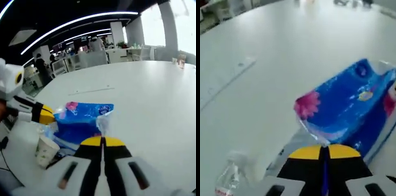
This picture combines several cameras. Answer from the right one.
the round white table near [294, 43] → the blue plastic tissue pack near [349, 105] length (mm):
387
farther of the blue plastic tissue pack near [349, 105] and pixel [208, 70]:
pixel [208, 70]
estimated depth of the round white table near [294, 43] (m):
0.467
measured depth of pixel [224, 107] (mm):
301
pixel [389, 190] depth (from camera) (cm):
4.6
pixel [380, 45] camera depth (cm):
46.6
